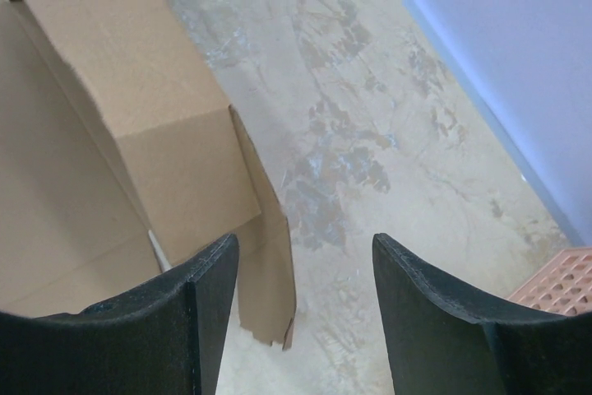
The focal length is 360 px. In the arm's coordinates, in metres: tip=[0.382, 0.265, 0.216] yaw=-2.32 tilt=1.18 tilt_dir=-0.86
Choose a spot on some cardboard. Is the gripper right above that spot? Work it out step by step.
Cardboard: pixel (104, 151)
Spot straight below the gripper: (249, 274)
Gap right in the picture ≈ -0.138 m
Gap up in the picture ≈ 0.108 m
Picture right, in the arm's axes = (cos(yaw), sin(yaw)) = (cos(-2.32), sin(-2.32)) = (-0.681, -0.732)
Picture up, in the arm's axes = (-sin(yaw), cos(yaw)) = (0.732, -0.681)
Move = gap right · picture right + gap up · picture up = -0.138 · (-0.681, -0.732) + 0.108 · (0.732, -0.681) = (0.173, 0.027) m
Target = tip + move = (0.382, 0.265) + (0.173, 0.027) = (0.555, 0.292) m
Length of the move = √(0.173² + 0.027²) = 0.175 m
Lined up (within 0.02 m)? 0.175 ≥ 0.02, so no
